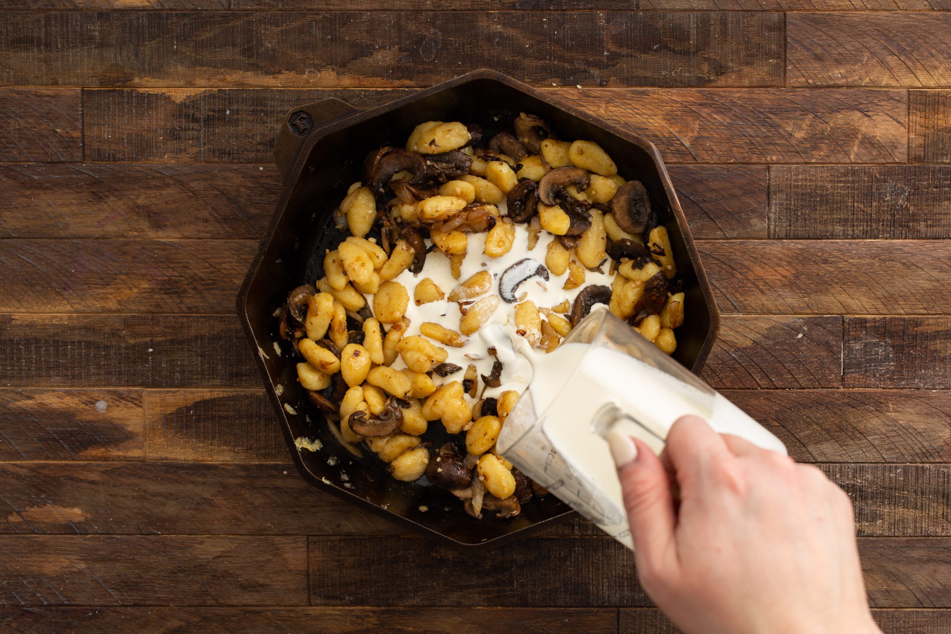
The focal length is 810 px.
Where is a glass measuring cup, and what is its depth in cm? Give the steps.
Location: (602, 407)
Opposite edges: (499, 452), (705, 384)
Span in the image = sqrt((705 - 499)**2 + (452 - 384)**2) = 217 px
Real span ~ 10.2 cm
Depth = focal length * real span / span in the image = 810 * 10.2 / 217 = 38.1 cm
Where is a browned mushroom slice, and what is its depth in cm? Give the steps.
Location: (396, 165)
Opposite edges: (368, 179), (425, 160)
Span in the image = sqrt((425 - 368)**2 + (179 - 160)**2) = 60 px
Real span ~ 3.9 cm
Depth = focal length * real span / span in the image = 810 * 3.9 / 60 = 52.6 cm
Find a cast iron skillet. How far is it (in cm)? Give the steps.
Location: (310, 229)
Opposite edges: (333, 492), (504, 77)
Span in the image = sqrt((504 - 333)**2 + (492 - 77)**2) = 449 px
Real span ~ 28.2 cm
Depth = focal length * real span / span in the image = 810 * 28.2 / 449 = 50.9 cm
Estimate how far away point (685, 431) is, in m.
0.35
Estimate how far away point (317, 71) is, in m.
0.56
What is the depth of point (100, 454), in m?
0.56
